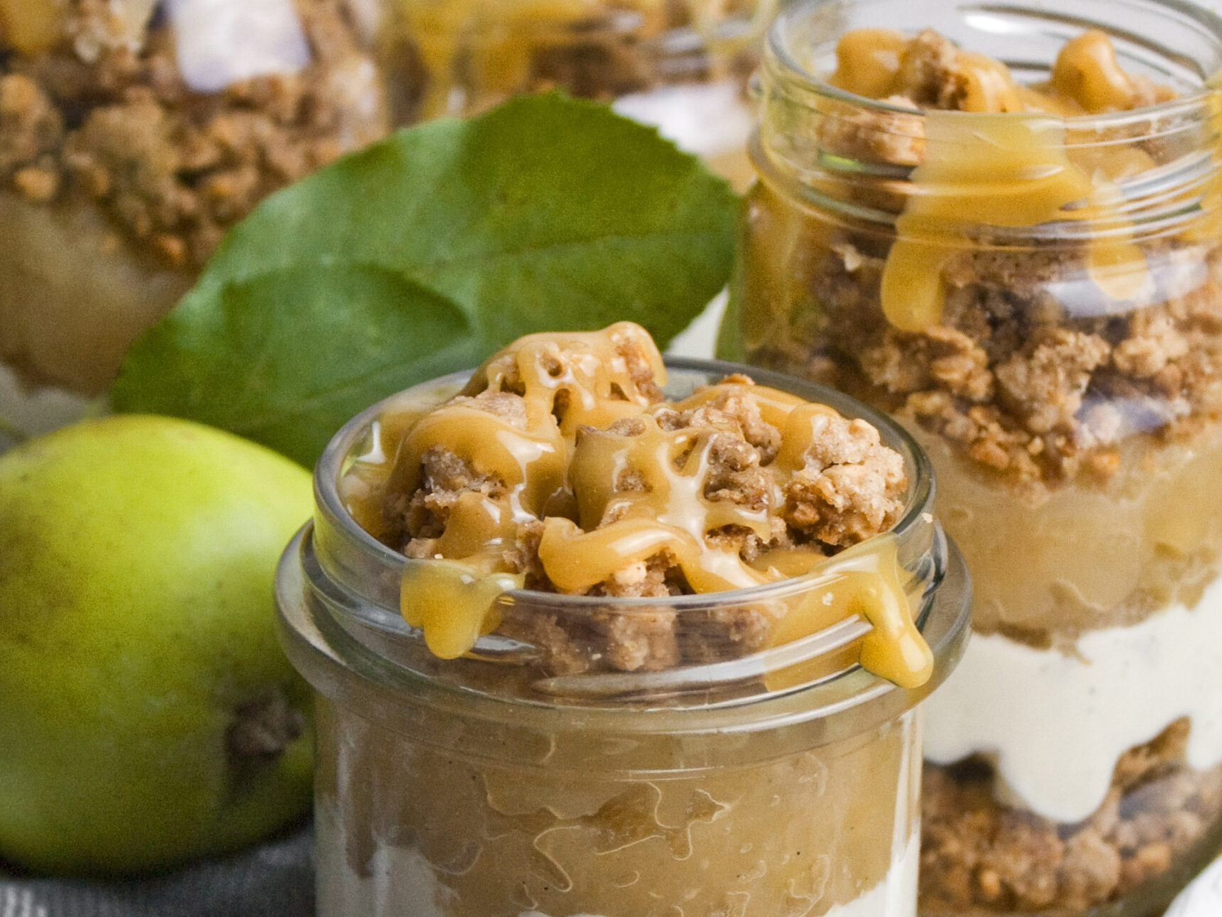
- straight-line distance the green apple leaf at column 447, row 258 to the green apple at column 110, row 648 (centimetres): 8.4
- the green apple leaf at column 447, row 258 end-to-end length (centimetres): 9.3
